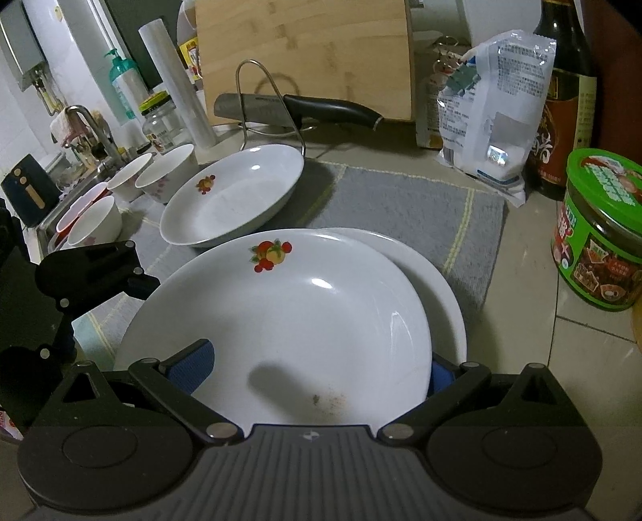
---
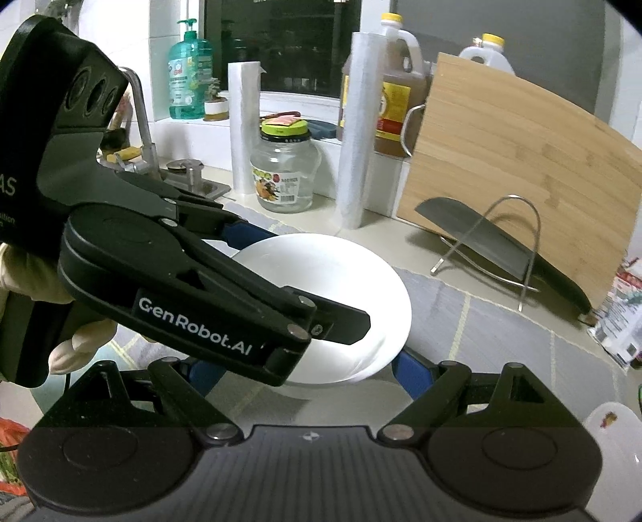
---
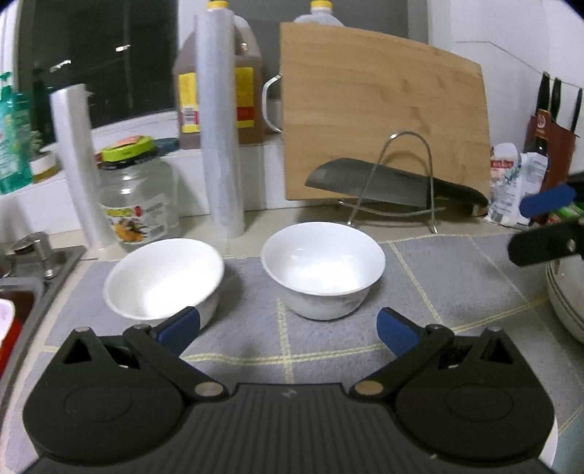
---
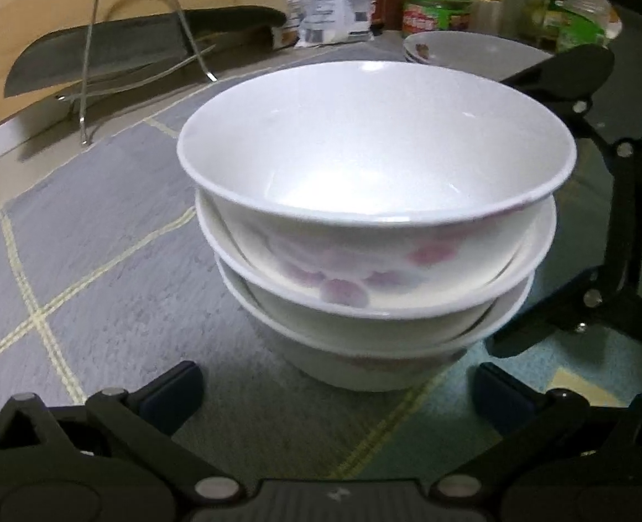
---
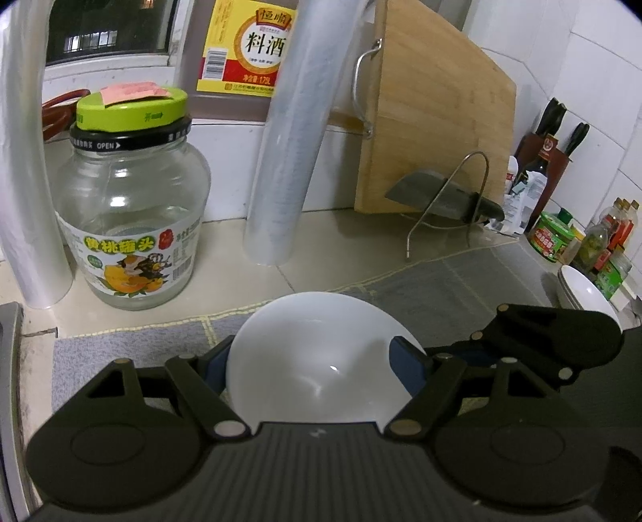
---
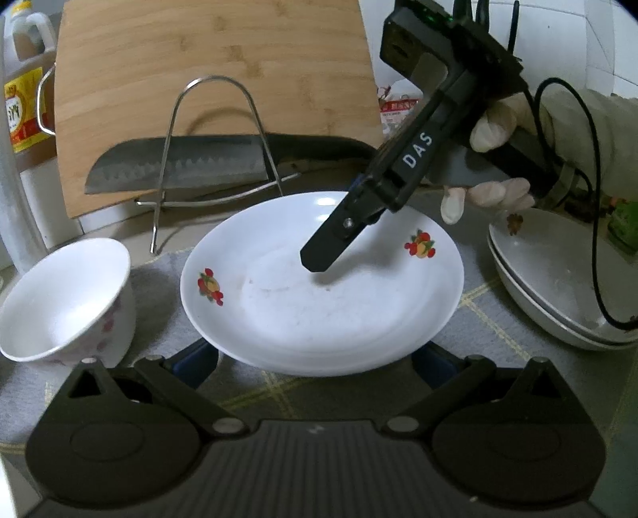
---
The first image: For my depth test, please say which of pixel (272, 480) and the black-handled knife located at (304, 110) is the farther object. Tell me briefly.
The black-handled knife located at (304, 110), I'd say.
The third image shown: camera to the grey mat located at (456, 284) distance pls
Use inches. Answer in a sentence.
I'd estimate 10.8 inches.
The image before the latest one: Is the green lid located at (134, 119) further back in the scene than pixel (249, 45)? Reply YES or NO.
NO
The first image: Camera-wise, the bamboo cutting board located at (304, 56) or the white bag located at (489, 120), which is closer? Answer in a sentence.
The white bag is nearer the lens.
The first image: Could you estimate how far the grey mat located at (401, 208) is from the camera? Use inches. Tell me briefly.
Maybe 10.1 inches.
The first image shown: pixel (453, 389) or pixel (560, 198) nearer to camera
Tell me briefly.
Pixel (453, 389), I think.
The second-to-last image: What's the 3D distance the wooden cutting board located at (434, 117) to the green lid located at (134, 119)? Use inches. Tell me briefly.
About 11.5 inches, straight-line.
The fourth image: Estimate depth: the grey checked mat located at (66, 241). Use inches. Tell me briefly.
Roughly 8.4 inches.
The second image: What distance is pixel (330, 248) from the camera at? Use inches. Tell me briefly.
Somewhere near 7.1 inches.
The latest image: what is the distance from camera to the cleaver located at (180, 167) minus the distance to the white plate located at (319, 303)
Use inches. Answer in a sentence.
I'd say 2.3 inches.
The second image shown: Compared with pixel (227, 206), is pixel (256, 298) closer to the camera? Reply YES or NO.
YES
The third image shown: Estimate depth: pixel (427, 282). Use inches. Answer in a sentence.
It's about 11.1 inches away.
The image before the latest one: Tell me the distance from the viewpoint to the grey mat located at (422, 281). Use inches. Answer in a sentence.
It's roughly 12.4 inches from the lens.
